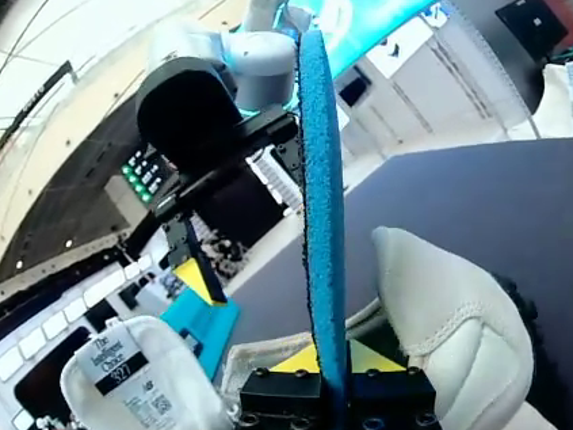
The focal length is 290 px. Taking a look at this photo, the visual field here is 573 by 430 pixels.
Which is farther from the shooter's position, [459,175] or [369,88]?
[369,88]

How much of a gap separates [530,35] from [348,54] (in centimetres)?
110.8

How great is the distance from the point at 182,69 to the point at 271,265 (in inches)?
31.39

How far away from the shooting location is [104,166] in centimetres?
602.0

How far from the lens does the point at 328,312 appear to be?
0.241ft

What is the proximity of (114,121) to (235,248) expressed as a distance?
4.211m

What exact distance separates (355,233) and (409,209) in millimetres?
135

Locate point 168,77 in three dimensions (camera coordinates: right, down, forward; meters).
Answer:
(-0.080, -0.088, 0.160)

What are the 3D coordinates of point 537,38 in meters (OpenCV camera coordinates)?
(1.361, -1.085, 0.931)

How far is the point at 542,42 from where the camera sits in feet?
3.057

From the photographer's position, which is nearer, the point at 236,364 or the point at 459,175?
the point at 236,364

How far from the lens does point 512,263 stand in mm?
171

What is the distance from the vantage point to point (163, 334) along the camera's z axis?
13.6 centimetres

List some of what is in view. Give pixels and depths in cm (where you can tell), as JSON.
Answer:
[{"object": "shoe", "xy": [463, 334], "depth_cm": 6.9}, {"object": "insole", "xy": [321, 200]}]

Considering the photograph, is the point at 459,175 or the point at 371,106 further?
the point at 371,106

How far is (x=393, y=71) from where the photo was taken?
3776mm

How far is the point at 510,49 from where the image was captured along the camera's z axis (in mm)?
1074

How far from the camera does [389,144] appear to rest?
502.0cm
